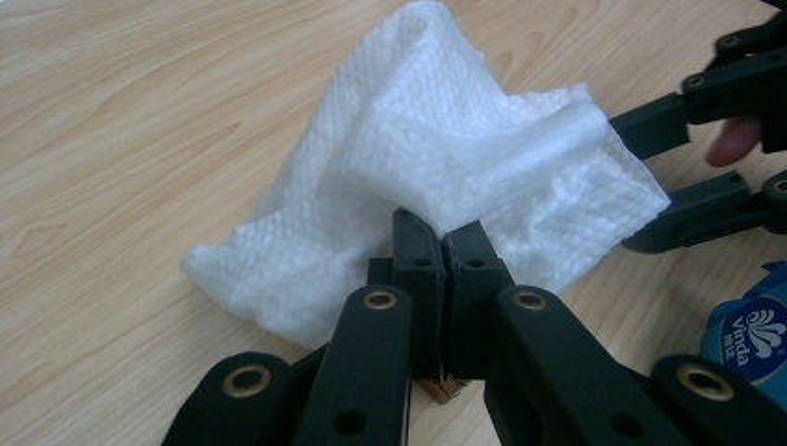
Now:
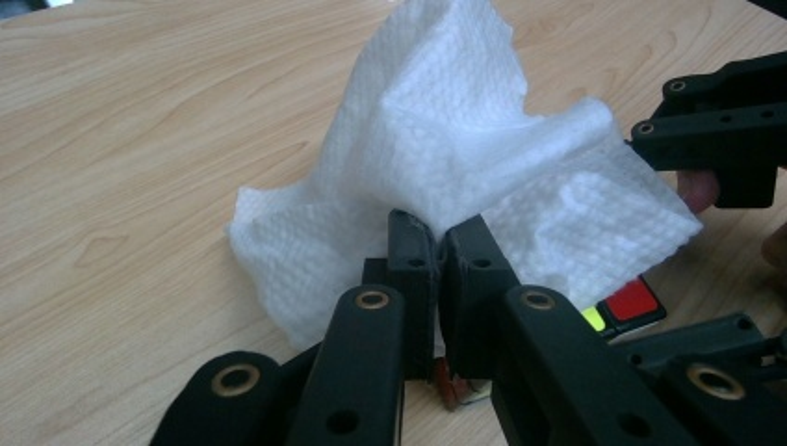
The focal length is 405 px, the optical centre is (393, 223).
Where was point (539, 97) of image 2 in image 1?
hidden
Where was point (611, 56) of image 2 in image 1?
[537, 21]
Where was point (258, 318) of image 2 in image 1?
[197, 288]
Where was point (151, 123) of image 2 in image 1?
[84, 116]
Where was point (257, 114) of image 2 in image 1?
[190, 100]
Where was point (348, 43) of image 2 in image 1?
[279, 26]
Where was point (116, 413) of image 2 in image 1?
[61, 387]
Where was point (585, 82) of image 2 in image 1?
[512, 47]
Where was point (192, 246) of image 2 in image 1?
[130, 228]
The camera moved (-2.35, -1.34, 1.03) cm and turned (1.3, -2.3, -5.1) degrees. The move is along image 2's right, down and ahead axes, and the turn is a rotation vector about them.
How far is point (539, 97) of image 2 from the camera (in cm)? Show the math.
Match in image 1: hidden, so can't triangulate
Depth ≈ 24.5 cm
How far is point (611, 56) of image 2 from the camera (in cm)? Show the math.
Match in image 1: (537, 21)
Lens distortion: small
Without the rotation = (537, 21) rotated by (-1.3, 2.3, 5.1) degrees = (571, 44)
Shift in x = 571 - 611 = -40 px
Pixels from centre = 571 - 393 = 178 px
Depth = (focal length × move right - pixels from centre × move ahead) / shift = (405 × (-2.35) - 178 × 1.03) / (-40) = (-951.75 - 183.34) / (-40) = -1135.09 / (-40) = 28.4 cm
